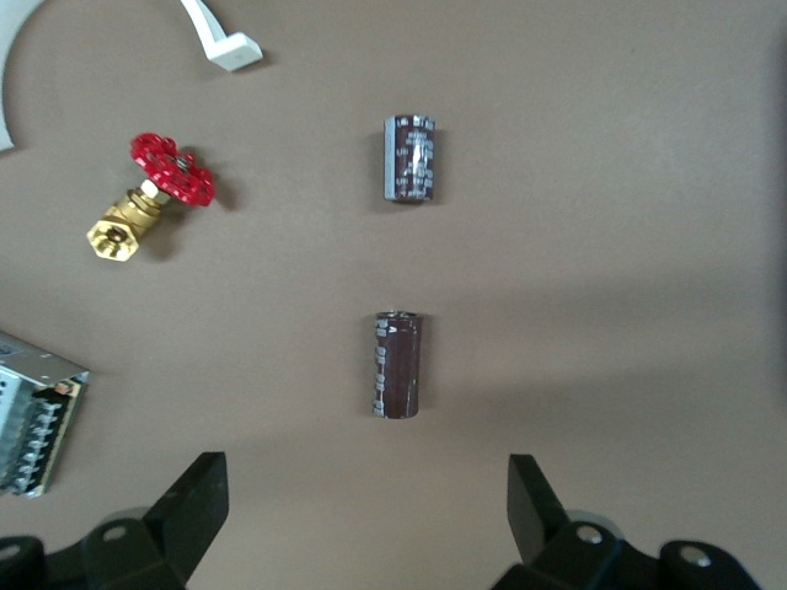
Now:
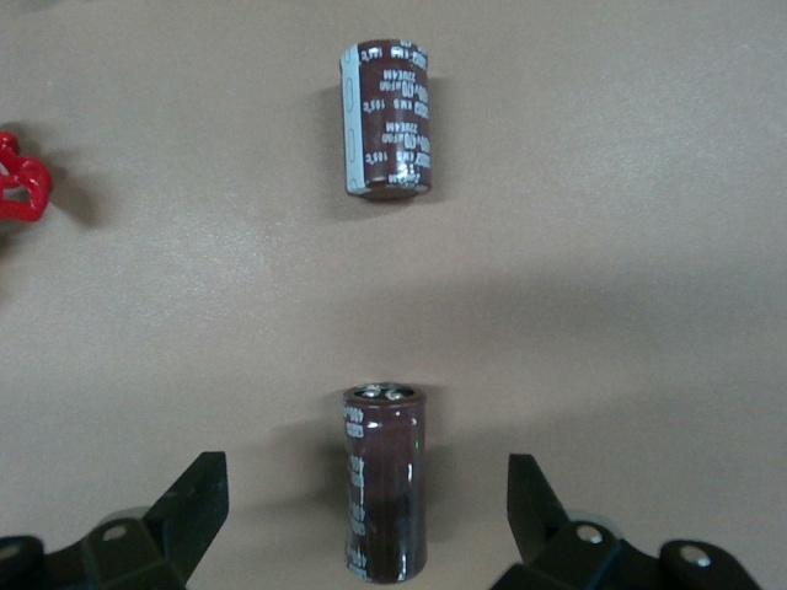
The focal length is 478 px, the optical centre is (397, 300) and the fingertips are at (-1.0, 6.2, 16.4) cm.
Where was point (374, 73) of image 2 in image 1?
[403, 133]
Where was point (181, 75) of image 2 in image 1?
[288, 122]
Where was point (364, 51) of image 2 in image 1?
[398, 120]
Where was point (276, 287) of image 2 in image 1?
[338, 250]
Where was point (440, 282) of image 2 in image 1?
[437, 253]
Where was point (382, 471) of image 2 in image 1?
[395, 356]
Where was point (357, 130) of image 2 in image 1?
[392, 165]
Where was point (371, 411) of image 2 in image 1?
[392, 321]
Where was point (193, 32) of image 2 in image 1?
[297, 96]
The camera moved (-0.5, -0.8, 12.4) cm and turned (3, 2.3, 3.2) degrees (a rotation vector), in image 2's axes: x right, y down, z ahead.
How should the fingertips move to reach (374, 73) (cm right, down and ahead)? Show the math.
Match in image 1: (403, 133)
Lens distortion: small
With the camera's turn undone = (403, 133) rotated by (-3, -2.3, -3.2) degrees = (375, 161)
Parallax in y = 161 - 73 = 88 px
Pixels from centre = 161 - 300 = -139 px
Depth = (focal length * move down - pixels from centre * move ahead) / parallax = (478 * (-0.8) - (-139) * 12.4) / 88 = (-382.4 - (-1723.6)) / 88 = 1341.2 / 88 = 15.2 cm
Right of the camera = (x - centre x) * depth / focal length = (374 - 397) * 15.2 / 478 = -0.7 cm
Down from the camera = (y - centre y) * depth / focal length = (73 - 300) * 15.2 / 478 = -7.2 cm
Offset = (right, down, depth) - fingertips = (-0.7, -7.2, 15.2) - (-1.0, 6.2, 16.4) = (0.3, -13.4, -1.2) cm
Between the fingers? no
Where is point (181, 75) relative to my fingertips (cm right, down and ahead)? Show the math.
Match in image 1: (288, 122)
Lens distortion: small
With the camera's turn undone = (288, 122) rotated by (-3, -2.3, -3.2) degrees = (261, 155)
Parallax in x = 261 - 181 = 80 px
Pixels from centre = 261 - 397 = -136 px
Depth = (focal length * move right - pixels from centre * move ahead) / parallax = (478 * (-0.5) - (-136) * 12.4) / 80 = (-239 - (-1686.4)) / 80 = 1447.4 / 80 = 18.1 cm
Right of the camera = (x - centre x) * depth / focal length = (181 - 397) * 18.1 / 478 = -8.2 cm
Down from the camera = (y - centre y) * depth / focal length = (75 - 300) * 18.1 / 478 = -8.5 cm
Offset = (right, down, depth) - fingertips = (-8.2, -8.5, 18.1) - (-1.0, 6.2, 16.4) = (-7.2, -14.7, 1.7) cm
Between the fingers? no
